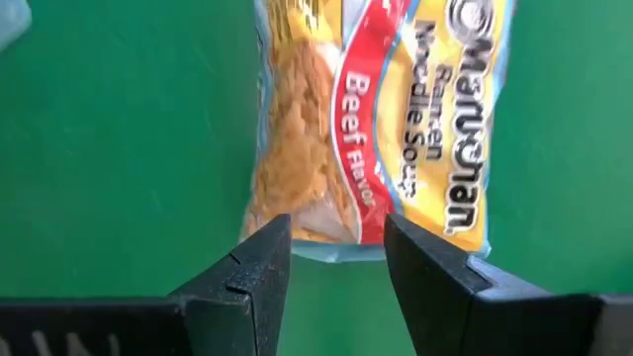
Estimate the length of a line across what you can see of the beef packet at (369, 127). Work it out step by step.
Actual span: about 9.3 cm
Endpoints: (263, 122), (491, 134)
Span in the image = sqrt((491 - 263)^2 + (134 - 122)^2) = 228 px
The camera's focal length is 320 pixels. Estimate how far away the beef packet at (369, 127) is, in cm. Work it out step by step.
Depth = focal length * actual span / span in the image = 320 * 9.3 / 228 = 13.1 cm
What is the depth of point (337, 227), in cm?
12.9
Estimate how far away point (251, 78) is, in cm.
16.3
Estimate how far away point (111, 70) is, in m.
0.168
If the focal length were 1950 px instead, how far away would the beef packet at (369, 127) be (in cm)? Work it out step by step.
Depth = focal length * actual span / span in the image = 1950 * 9.3 / 228 = 79.5 cm
